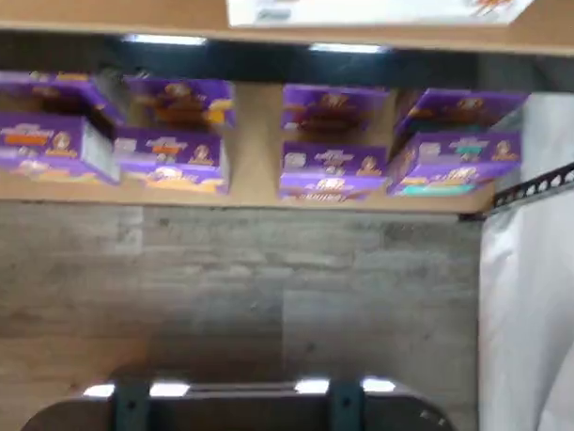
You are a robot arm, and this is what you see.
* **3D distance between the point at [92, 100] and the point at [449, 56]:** 62.4 centimeters
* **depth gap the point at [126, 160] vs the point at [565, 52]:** 43.9 centimeters
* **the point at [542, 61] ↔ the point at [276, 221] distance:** 71.3 centimeters
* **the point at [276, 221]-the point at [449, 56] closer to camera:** the point at [449, 56]
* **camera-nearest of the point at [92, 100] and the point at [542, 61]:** the point at [542, 61]
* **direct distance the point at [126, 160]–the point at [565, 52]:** 56.2 centimeters
